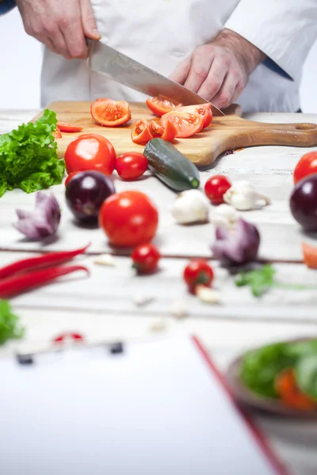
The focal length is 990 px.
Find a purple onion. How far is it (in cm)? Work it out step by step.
Location: (236, 244)
Edge pixels: (213, 256), (258, 232)
Span in the image = √((258 - 213)² + (256 - 232)²) = 51 px
Real span ≈ 5.2 cm
Depth = focal length · real span / span in the image = 990 · 5.2 / 51 = 100.9 cm
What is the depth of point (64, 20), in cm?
158.9
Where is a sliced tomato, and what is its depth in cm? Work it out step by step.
Location: (184, 123)
Edge pixels: (161, 118), (202, 127)
Span in the image = √((202 - 161)² + (127 - 118)²) = 42 px
Real span ≈ 6.2 cm
Depth = focal length · real span / span in the image = 990 · 6.2 / 42 = 146.1 cm
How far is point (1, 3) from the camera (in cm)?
171.3
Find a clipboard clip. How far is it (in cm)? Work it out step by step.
Location: (68, 347)
Edge pixels: (15, 355), (123, 343)
Span in the image = √((123 - 15)² + (355 - 343)²) = 109 px
Real span ≈ 9.3 cm
Depth = focal length · real span / span in the image = 990 · 9.3 / 109 = 84.5 cm
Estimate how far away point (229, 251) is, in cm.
99.8
